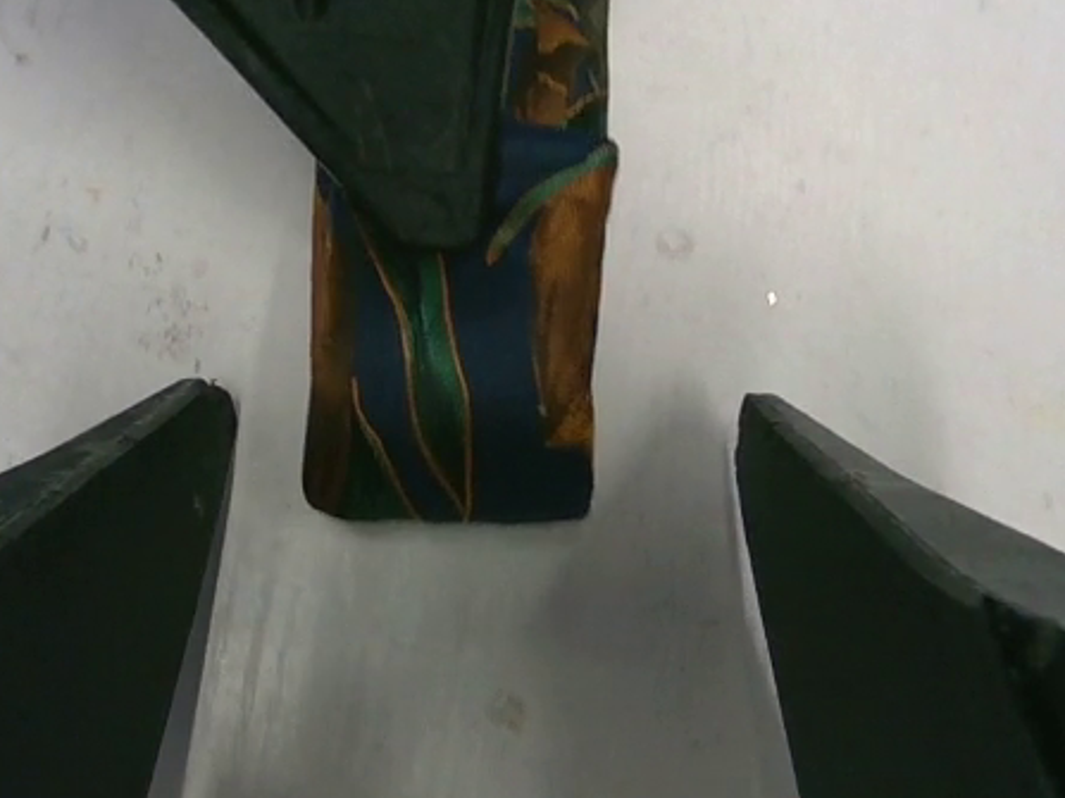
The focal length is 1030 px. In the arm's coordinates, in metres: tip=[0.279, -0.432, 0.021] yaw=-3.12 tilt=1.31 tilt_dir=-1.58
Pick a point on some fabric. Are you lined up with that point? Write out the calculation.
Fabric: at (451, 410)
Where the gripper would land, going straight down: (475, 411)
Gap right in the picture ≈ -0.004 m
Gap up in the picture ≈ -0.002 m
Picture right, in the arm's axes = (cos(yaw), sin(yaw)) = (cos(-3.12), sin(-3.12)) = (-1.000, -0.022)
Picture up, in the arm's axes = (-sin(yaw), cos(yaw)) = (0.022, -1.000)
Move = gap right · picture right + gap up · picture up = -0.004 · (-1.000, -0.022) + (-0.002) · (0.022, -1.000) = (0.004, 0.002) m
New position = tip + move = (0.279, -0.432) + (0.004, 0.002) = (0.283, -0.430) m
Distance to move = √(0.004² + 0.002²) = 0.004 m
Lined up (within 0.02 m)? 0.004 < 0.02, so yes
